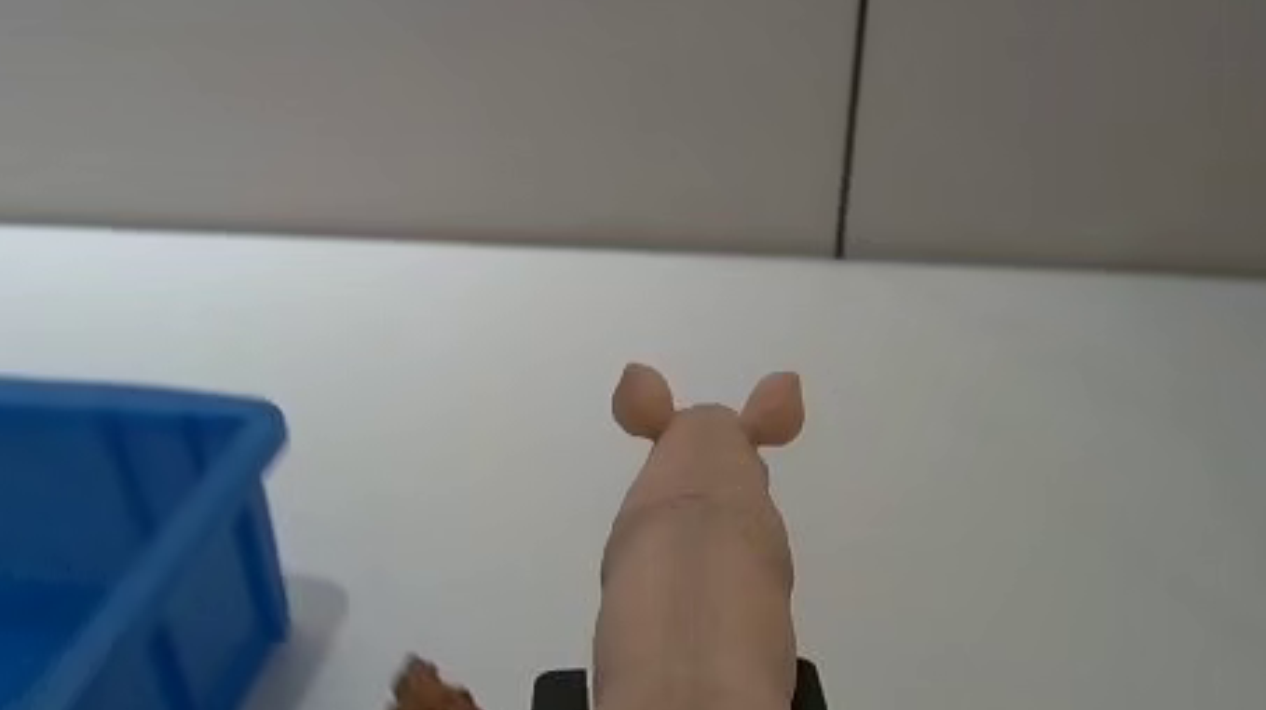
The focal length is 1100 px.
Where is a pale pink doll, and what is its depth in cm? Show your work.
Location: (691, 619)
Opposite edges: (596, 640), (797, 649)
Span in the image = √((797 - 596)² + (649 - 640)²) = 201 px
True span ≈ 2.8 cm
Distance from the camera = focal length · true span / span in the image = 1100 · 2.8 / 201 = 15.3 cm
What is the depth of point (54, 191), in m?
0.595
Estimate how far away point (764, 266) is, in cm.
55.4
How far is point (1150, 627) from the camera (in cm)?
34.3
